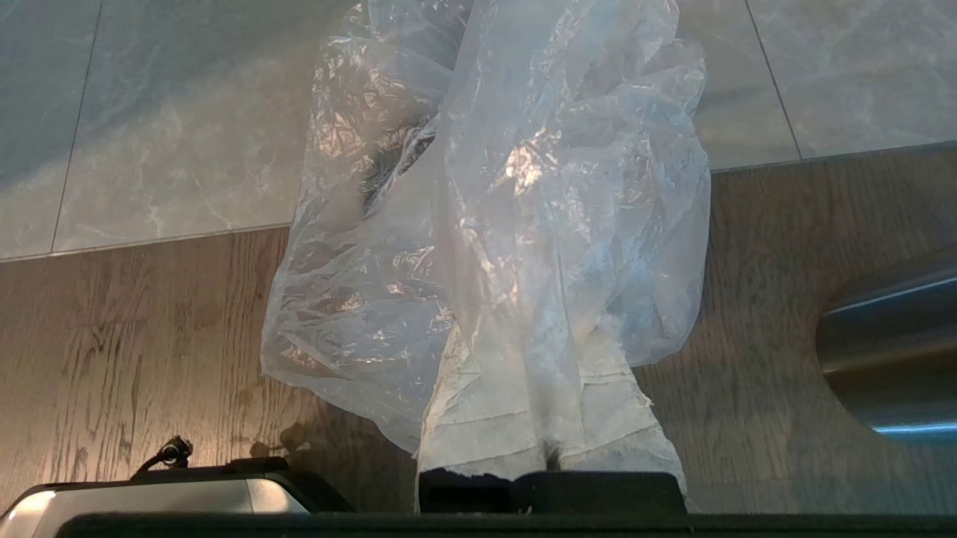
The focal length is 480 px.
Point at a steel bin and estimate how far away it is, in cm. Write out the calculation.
Pixel: (890, 351)
Edges: (886, 270), (886, 434)
Size in the image = 434 - 270 = 164 px
Physical size ≈ 21.5 cm
Distance = focal length · physical size / size in the image = 480 · 21.5 / 164 = 62.9 cm
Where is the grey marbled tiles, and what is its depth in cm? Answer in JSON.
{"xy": [165, 127], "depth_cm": 86.1}
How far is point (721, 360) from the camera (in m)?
0.674
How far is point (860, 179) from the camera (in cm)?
73.3
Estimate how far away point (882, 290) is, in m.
0.597
